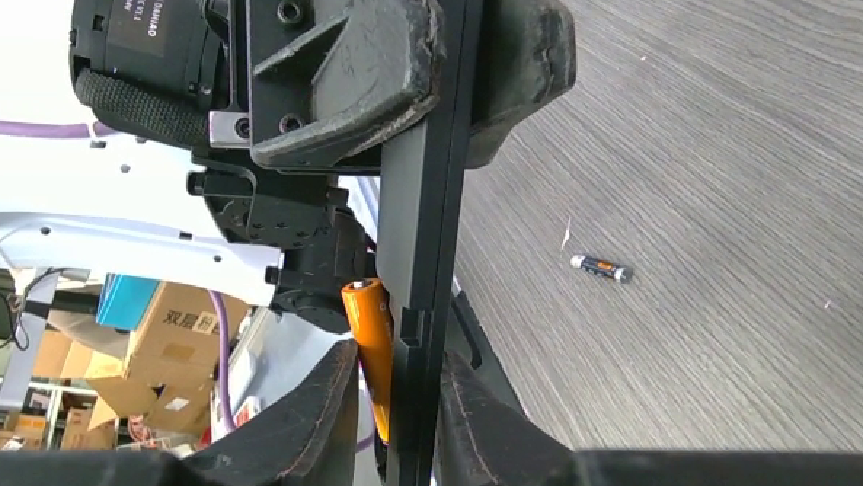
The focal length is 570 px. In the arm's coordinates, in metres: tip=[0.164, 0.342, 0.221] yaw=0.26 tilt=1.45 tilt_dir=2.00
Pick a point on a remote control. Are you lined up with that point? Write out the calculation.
Remote control: pixel (428, 214)
Spot straight below the gripper: (776, 452)
Error right in the image ≈ 0.046 m, after correcting for the viewing angle (in raw pixels, the point is left of the landing spot)
Error up in the image ≈ 0.009 m
Image right, in the arm's axes = (cos(yaw), sin(yaw)) = (cos(0.26), sin(0.26)) = (0.966, 0.257)
Image up, in the arm's axes = (-sin(yaw), cos(yaw)) = (-0.257, 0.966)
Move = error right × image right + error up × image up = 0.046 × (0.966, 0.257) + 0.009 × (-0.257, 0.966) = (0.042, 0.021) m
New position = tip + move = (0.164, 0.342) + (0.042, 0.021) = (0.206, 0.363) m
Distance to move = √(0.042² + 0.021²) = 0.047 m
Lined up (within 0.02 m)? 0.047 ≥ 0.02, so no
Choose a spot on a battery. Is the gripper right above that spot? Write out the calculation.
Battery: pixel (598, 268)
Spot straight below the gripper: (776, 452)
Error right in the image ≈ -0.065 m
Error up in the image ≈ 0.122 m
Image right, in the arm's axes = (cos(yaw), sin(yaw)) = (cos(0.26), sin(0.26)) = (0.966, 0.257)
Image up, in the arm's axes = (-sin(yaw), cos(yaw)) = (-0.257, 0.966)
Move = error right × image right + error up × image up = -0.065 × (0.966, 0.257) + 0.122 × (-0.257, 0.966) = (-0.094, 0.101) m
New position = tip + move = (0.164, 0.342) + (-0.094, 0.101) = (0.070, 0.443) m
Distance to move = √((-0.094)² + 0.101²) = 0.138 m
Lined up (within 0.02 m)? 0.138 ≥ 0.02, so no
